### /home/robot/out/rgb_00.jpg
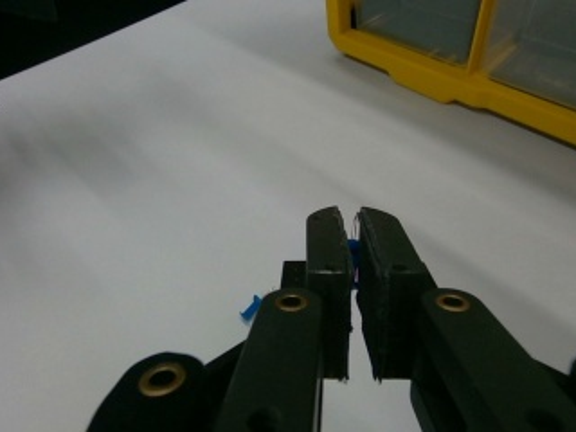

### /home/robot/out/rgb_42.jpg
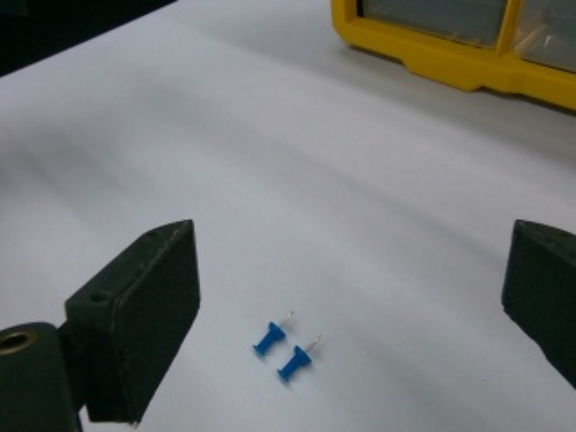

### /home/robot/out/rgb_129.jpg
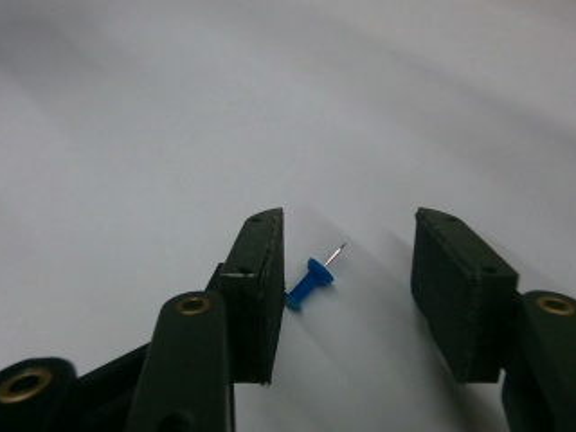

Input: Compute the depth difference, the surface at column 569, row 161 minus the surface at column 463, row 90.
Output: Around -2.4 cm, I think.
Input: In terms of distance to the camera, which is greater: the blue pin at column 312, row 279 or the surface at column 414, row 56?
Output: It would be the surface at column 414, row 56.
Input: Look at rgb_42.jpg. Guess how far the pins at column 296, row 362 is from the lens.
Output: 15.7 cm.
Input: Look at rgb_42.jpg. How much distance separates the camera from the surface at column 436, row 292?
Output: The surface at column 436, row 292 sits about 16.8 cm away.
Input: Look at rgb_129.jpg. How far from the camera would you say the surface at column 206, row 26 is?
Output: Somewhere near 19.3 cm.
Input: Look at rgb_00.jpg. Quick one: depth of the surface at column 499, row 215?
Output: It's 22.2 cm away.
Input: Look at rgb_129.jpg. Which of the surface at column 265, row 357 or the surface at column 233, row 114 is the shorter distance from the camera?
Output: The surface at column 265, row 357 is closer to the camera.
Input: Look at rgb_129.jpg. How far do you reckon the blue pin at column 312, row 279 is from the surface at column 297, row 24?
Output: Looks like 12.8 cm.
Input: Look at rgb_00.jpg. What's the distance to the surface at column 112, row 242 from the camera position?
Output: Roughly 25.6 cm.
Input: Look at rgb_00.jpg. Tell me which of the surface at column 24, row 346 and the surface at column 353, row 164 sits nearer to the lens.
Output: The surface at column 24, row 346 is in front.
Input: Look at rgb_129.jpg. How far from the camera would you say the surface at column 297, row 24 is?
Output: Estimated at 18.1 cm.
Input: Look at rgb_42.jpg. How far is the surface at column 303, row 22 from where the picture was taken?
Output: The camera is 37.6 cm from the surface at column 303, row 22.
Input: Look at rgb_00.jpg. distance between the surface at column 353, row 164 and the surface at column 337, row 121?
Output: Roughly 5.0 cm in a straight line.
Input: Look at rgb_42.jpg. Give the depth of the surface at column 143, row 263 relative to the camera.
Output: I'd estimate 7.6 cm.
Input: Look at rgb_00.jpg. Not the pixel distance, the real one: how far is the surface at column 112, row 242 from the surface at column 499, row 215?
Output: Around 23.9 cm, point to point.
